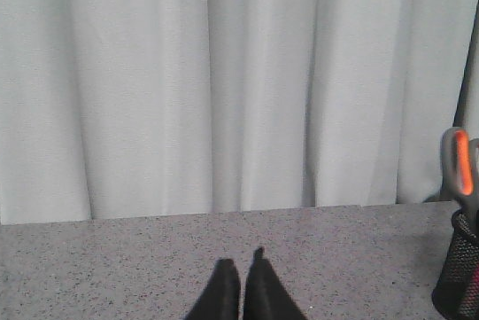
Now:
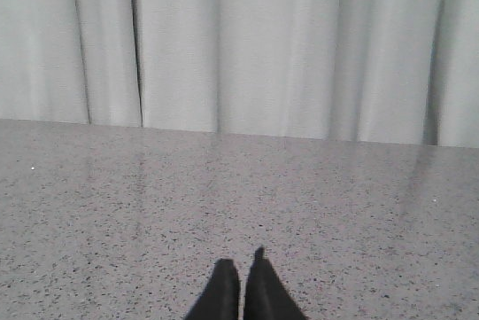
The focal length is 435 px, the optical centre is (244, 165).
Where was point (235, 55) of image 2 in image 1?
[103, 134]
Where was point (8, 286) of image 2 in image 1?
out of view
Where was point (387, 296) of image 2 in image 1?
out of view
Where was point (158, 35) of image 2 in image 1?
[5, 125]
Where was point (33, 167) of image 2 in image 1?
out of view
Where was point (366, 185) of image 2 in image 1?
hidden
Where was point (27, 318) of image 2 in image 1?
out of view
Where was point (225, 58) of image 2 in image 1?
[91, 138]
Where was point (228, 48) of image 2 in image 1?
[94, 127]
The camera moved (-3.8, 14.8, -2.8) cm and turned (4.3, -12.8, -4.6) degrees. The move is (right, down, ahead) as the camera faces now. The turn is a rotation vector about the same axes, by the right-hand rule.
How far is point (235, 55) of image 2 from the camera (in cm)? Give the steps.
In image 1: (103, 134)
Lens distortion: small
With the camera's turn undone = (103, 134) rotated by (-4.3, 12.8, 4.6) degrees = (206, 161)
Shift in y = 161 - 55 = 106 px
Pixels from centre = 161 - 165 = -4 px
Depth = (focal length * move down - pixels from centre * move ahead) / shift = (435 * 14.8 - (-4) * (-2.8)) / 106 = (6438 - 11.2) / 106 = 6426.8 / 106 = 60.6 cm
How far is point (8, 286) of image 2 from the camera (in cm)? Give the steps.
In image 1: out of view, so can't triangulate
Depth by eye: about 27.0 cm
